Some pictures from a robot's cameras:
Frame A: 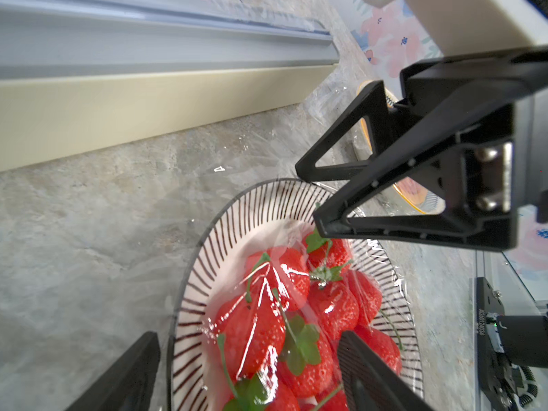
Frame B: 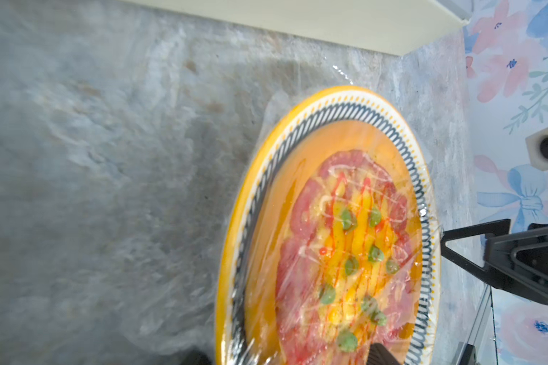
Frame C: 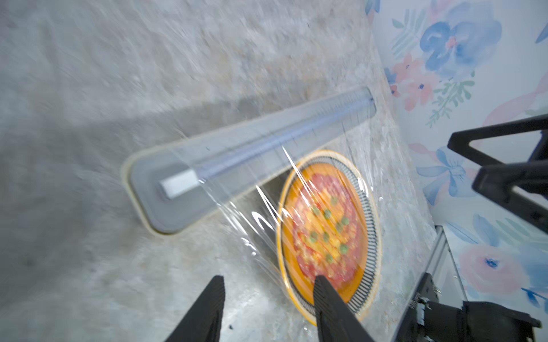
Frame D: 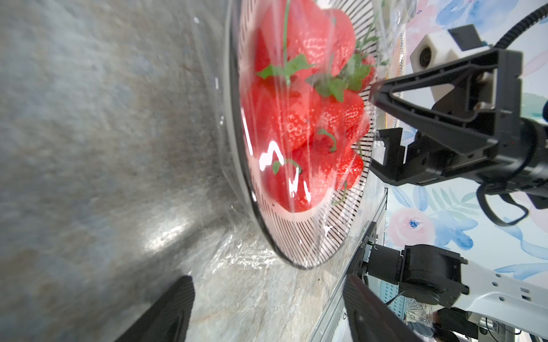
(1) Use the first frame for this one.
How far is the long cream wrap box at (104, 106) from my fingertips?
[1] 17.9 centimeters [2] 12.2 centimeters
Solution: [2]
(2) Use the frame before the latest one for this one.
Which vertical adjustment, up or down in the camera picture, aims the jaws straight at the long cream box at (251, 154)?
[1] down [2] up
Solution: [2]
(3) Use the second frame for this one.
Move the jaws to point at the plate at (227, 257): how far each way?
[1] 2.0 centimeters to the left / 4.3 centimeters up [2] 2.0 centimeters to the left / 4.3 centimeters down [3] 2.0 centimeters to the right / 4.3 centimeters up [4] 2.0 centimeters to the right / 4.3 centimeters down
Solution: [1]
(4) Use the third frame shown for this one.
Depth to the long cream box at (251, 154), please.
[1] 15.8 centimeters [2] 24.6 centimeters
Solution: [1]
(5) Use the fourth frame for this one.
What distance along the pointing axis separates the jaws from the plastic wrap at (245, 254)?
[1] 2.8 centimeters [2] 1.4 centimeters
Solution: [1]
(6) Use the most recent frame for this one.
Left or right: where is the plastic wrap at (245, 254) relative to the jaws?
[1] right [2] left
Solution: [2]
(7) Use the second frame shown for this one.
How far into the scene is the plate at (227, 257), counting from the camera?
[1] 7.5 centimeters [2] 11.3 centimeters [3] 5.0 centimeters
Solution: [1]
